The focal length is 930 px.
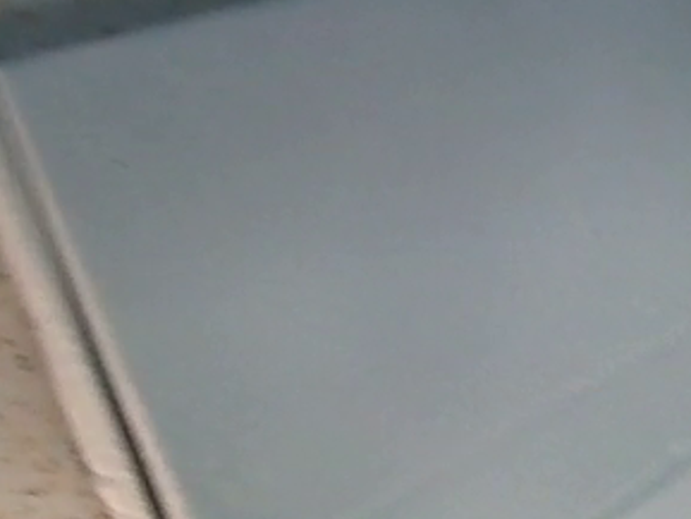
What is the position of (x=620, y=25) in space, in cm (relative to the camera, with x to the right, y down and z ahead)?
(6.8, -5.8, 23.8)

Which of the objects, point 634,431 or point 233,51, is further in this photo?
point 634,431

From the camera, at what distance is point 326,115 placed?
0.628 feet

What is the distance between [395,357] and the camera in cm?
18.3

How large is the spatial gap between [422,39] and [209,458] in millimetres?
103

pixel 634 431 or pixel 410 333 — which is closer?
pixel 410 333

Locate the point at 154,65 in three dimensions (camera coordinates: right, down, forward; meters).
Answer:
(-0.037, -0.037, 0.177)

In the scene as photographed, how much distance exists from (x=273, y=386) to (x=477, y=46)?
0.306ft

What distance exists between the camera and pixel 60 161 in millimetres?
164

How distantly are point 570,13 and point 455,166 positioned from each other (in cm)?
5.7

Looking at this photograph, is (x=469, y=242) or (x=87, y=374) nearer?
(x=87, y=374)

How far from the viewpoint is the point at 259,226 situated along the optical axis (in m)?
0.18

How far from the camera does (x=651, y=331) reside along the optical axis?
0.22m

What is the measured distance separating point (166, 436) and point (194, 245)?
0.04m

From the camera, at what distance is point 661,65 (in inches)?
9.50

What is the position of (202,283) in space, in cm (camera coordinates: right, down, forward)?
(-2.7, 0.4, 17.0)

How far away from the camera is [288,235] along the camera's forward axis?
0.592 feet

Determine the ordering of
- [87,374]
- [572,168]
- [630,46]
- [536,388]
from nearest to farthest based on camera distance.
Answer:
1. [87,374]
2. [536,388]
3. [572,168]
4. [630,46]

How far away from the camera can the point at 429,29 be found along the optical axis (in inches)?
8.23

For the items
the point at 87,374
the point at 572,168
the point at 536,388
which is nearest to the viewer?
the point at 87,374

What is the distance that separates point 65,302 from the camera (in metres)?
0.17

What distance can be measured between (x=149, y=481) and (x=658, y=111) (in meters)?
0.15

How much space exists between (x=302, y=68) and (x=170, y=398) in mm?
73
